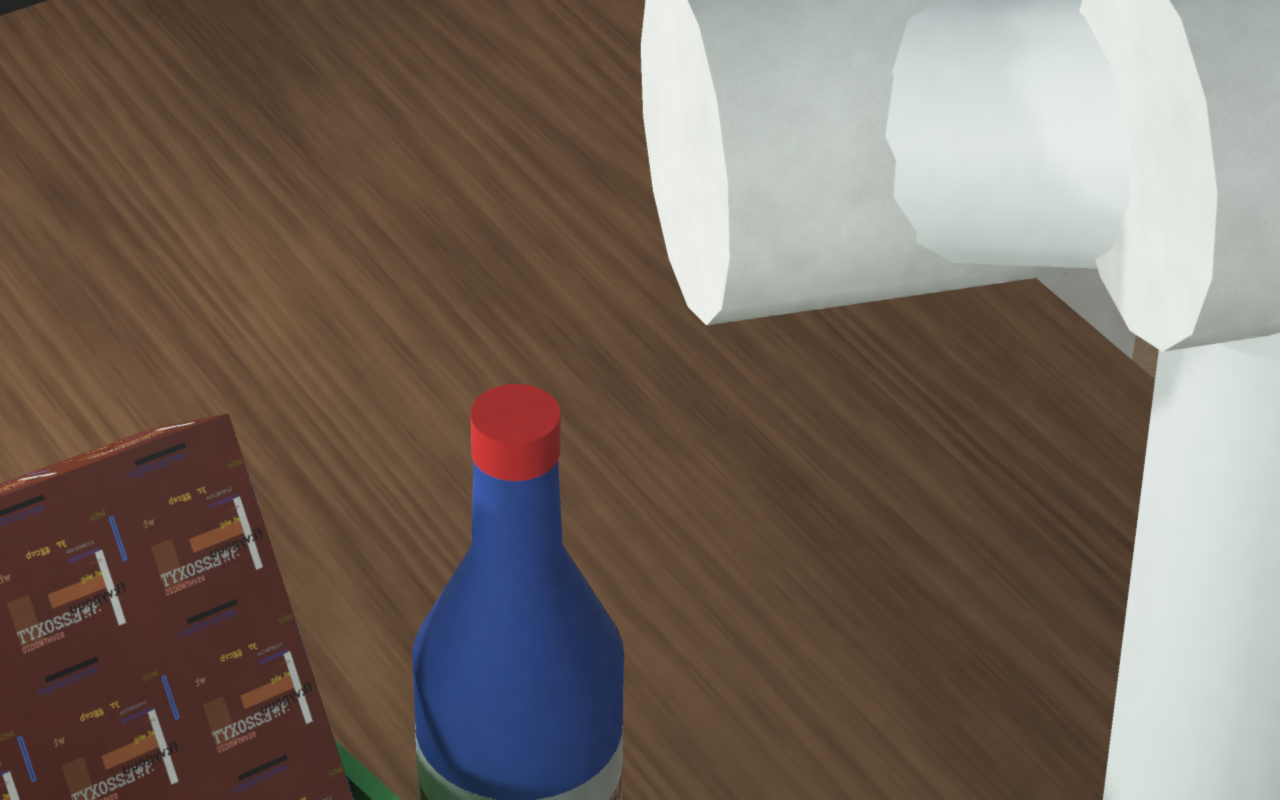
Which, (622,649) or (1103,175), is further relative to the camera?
(622,649)

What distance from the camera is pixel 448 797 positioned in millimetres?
1126

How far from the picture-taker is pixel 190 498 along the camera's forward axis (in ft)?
3.434

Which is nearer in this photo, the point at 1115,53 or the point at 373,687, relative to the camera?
the point at 1115,53

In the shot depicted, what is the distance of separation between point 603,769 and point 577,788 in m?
0.013

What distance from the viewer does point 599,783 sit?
112.9cm

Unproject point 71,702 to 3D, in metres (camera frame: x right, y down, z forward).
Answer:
(-0.184, 0.098, 1.012)

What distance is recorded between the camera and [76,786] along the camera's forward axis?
3.313 ft

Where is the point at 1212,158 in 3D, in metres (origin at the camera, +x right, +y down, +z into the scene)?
(0.149, -0.063, 0.813)

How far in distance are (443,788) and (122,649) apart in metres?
0.152

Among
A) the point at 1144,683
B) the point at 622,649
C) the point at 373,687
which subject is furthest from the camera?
the point at 373,687

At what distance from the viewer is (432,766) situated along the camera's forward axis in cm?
112.5

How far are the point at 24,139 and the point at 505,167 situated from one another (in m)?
0.256

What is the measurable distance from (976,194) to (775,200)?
0.059m

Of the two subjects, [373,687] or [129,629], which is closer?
[129,629]

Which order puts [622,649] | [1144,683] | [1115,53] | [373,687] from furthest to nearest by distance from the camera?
[373,687]
[622,649]
[1144,683]
[1115,53]

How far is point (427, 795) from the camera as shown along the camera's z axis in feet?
3.741

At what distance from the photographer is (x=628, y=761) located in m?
1.330

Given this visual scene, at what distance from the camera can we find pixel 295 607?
139.6 cm

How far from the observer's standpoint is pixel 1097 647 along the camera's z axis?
1386 millimetres

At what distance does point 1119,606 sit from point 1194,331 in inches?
22.70

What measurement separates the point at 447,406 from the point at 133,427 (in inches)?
5.89

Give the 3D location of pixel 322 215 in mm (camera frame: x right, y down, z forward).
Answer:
(-164, -95, 1611)
